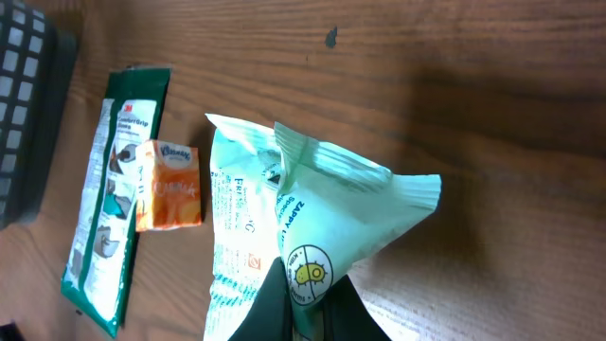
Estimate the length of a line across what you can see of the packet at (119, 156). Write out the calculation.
Physical size ≈ 29.8 cm
Opposite edges: (89, 315), (136, 69)
Size in the image = sqrt((136 - 89)^2 + (315 - 69)^2) = 250 px
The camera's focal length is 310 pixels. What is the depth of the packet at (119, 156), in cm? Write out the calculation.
Depth = focal length * physical size / size in the image = 310 * 29.8 / 250 = 37.0 cm
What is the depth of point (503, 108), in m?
0.17
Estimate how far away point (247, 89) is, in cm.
27.0
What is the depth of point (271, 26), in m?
0.26
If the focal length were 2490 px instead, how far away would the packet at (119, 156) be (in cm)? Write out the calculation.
Depth = focal length * physical size / size in the image = 2490 * 29.8 / 250 = 296.8 cm
